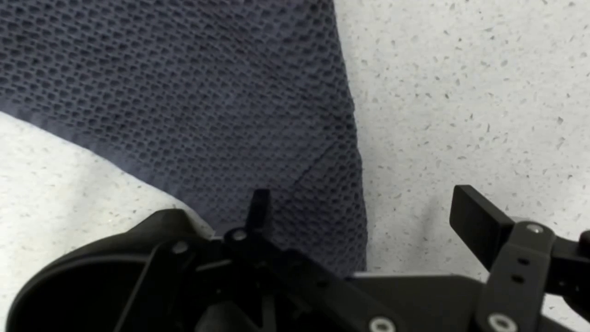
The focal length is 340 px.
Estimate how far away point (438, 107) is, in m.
0.171
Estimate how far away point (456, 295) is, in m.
0.084
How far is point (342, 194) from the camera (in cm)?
16.2
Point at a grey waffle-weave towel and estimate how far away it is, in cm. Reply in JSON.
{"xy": [193, 86], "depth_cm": 15.5}
